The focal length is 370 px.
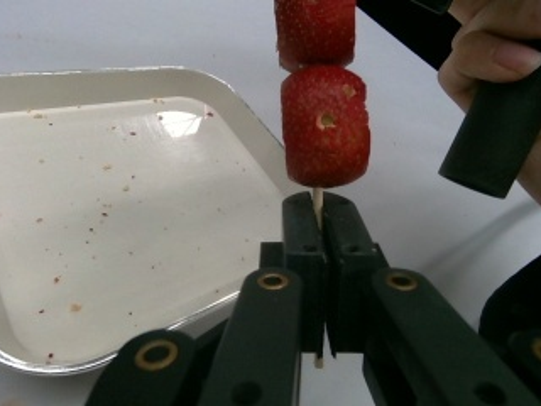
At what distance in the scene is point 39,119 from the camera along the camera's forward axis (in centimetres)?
18.7

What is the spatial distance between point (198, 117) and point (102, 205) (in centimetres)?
8.9

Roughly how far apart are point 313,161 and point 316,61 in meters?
0.027

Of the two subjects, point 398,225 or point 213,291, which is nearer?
point 213,291

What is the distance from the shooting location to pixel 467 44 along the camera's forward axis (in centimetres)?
12.1

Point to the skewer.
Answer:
(316, 198)

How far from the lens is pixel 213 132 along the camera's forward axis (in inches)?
8.84

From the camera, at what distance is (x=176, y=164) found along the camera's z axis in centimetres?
19.7

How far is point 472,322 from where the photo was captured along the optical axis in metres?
0.194

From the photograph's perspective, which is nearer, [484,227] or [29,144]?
[29,144]

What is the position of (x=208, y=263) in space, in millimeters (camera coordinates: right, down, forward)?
(-27, 27, 164)

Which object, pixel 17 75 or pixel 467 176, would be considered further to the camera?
pixel 17 75

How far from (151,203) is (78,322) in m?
0.062

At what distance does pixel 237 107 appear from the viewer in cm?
23.0

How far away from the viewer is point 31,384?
11.7 cm

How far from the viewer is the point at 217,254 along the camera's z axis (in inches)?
6.64

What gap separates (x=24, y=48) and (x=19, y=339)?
0.185 meters

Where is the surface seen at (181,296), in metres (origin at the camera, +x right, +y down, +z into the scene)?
(-0.036, 0.038, 0.150)
